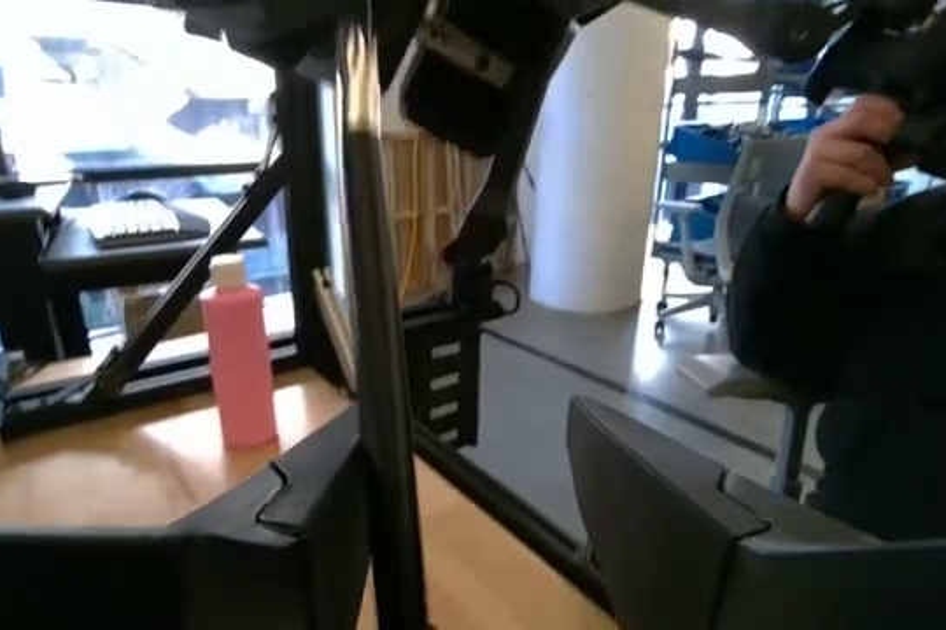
Q: Set the gripper width for the red bottle: how wide is it? Reply in plain English.
A: Close to 1.9 in.
Q: Measure the red bottle for me, longest side. Reply in plain English.
A: around 6.5 in
Q: Estimate the distance from the camera to the red bottle. Reply in plain English.
A: That's 18.1 in.
